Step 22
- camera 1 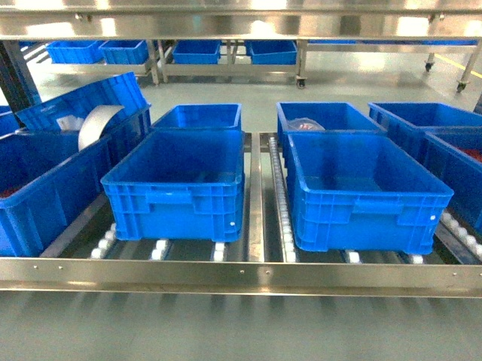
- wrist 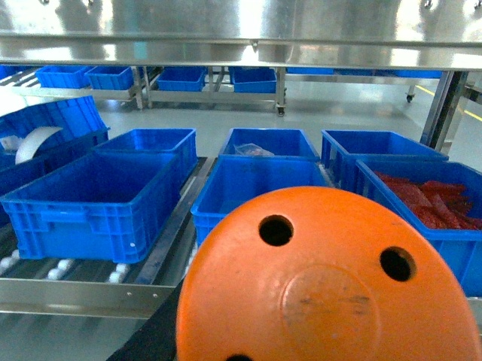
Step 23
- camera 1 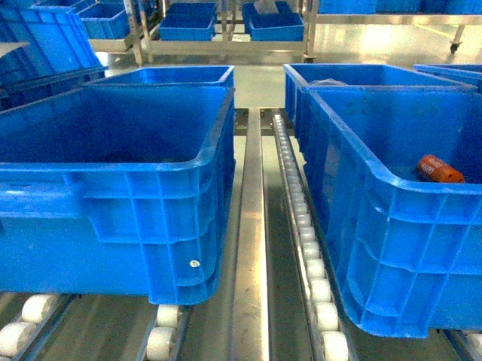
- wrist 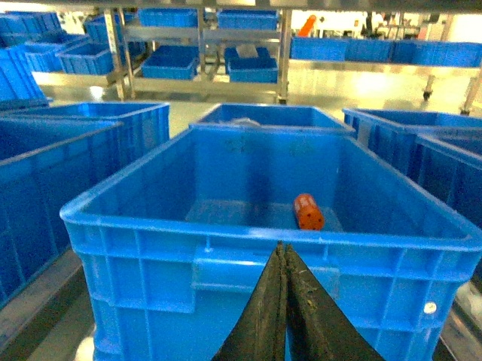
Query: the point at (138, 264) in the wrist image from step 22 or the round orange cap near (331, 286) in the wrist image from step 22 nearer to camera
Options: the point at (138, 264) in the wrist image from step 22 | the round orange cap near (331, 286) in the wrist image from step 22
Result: the round orange cap near (331, 286) in the wrist image from step 22
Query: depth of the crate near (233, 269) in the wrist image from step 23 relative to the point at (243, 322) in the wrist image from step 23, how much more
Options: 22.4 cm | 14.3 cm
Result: 14.3 cm
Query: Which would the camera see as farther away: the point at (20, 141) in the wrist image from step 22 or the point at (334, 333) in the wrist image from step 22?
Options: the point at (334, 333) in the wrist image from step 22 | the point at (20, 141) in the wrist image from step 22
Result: the point at (20, 141) in the wrist image from step 22
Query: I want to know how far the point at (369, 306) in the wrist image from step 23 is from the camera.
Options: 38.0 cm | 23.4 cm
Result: 23.4 cm
